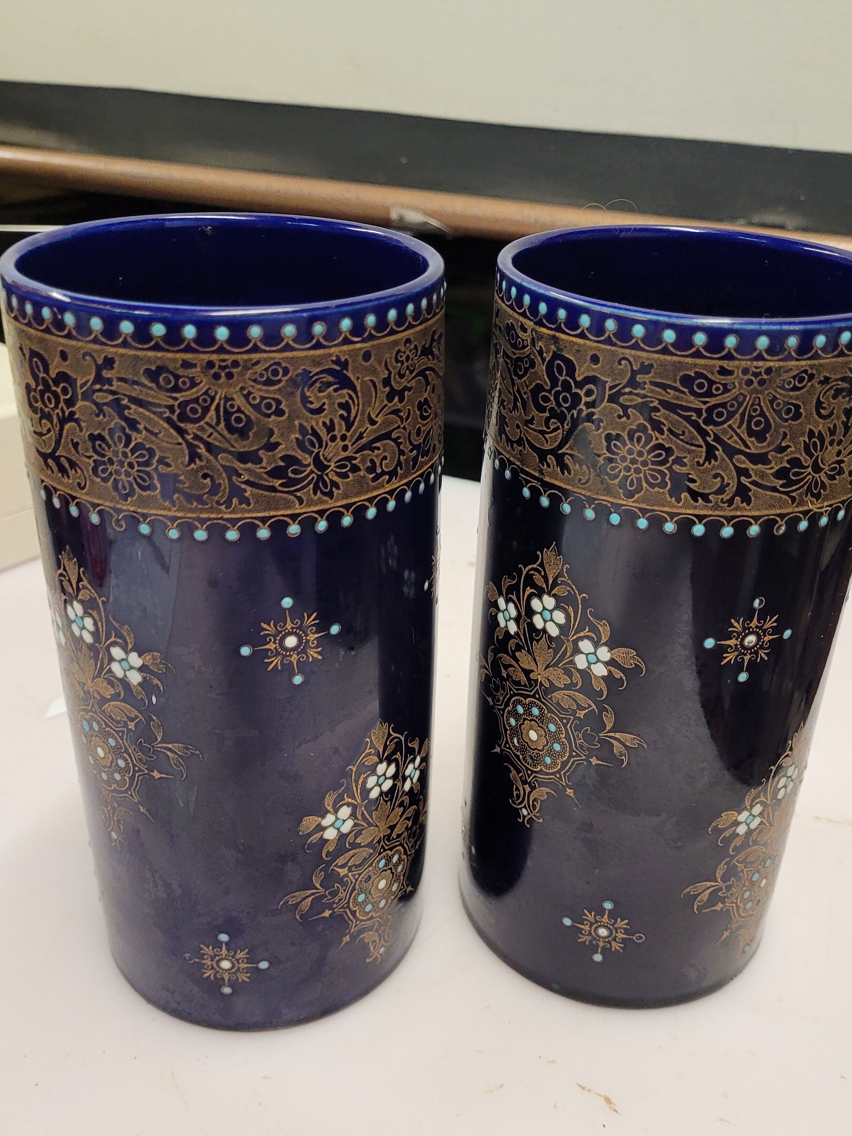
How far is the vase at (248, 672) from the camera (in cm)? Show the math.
Opposite edges: (218, 218), (218, 1029)
Actual size ≈ 22.9 cm
Apparent size = 1029 - 218 = 811 px
Focal length ≈ 1050 px
Distance from the camera = focal length · actual size / apparent size = 1050 · 22.9 / 811 = 29.6 cm
